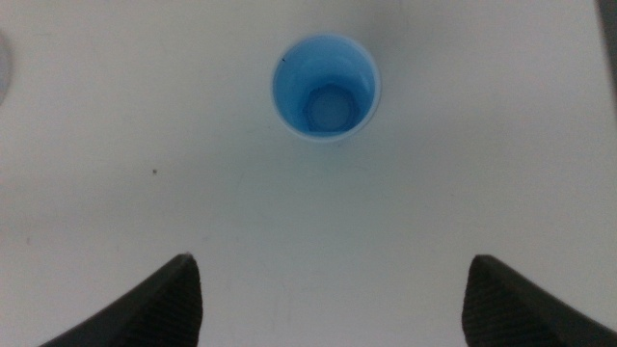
How deep is the empty cup near (326, 89) relative to the fingertips, in the gripper's pointing direction?
0.250 m
What's the vertical misalignment between the gripper heading and the empty cup near (326, 89), seen in the wrist cam?
up by 0.017 m
